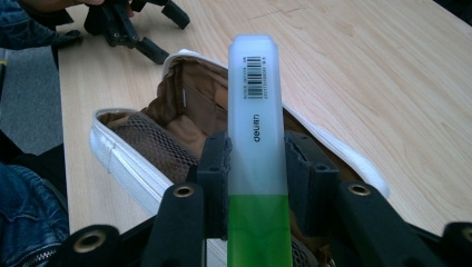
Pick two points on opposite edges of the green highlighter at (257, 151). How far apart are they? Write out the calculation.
Actual size ≈ 1.9 cm
Opposite edges: (232, 151), (284, 151)
Size in pixels = 284 - 232 = 52 px
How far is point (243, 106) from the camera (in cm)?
9.6
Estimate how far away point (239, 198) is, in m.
0.083
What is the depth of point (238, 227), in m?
0.080
